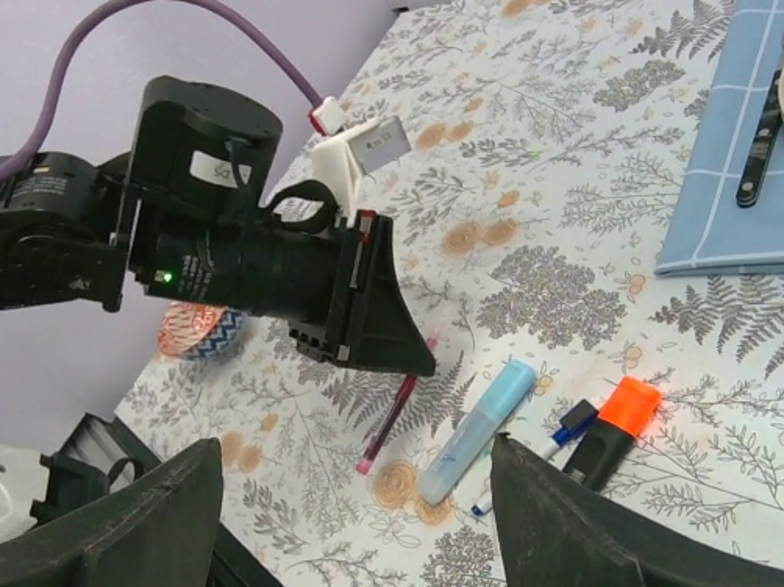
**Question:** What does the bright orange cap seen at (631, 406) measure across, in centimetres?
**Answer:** About 2.6 centimetres.

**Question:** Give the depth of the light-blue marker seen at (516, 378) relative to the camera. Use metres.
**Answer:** Roughly 0.427 metres.

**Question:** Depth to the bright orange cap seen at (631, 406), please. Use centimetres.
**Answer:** Around 37.0 centimetres.

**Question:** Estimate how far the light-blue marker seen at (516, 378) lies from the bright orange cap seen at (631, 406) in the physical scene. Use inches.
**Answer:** It comes to 3.2 inches.

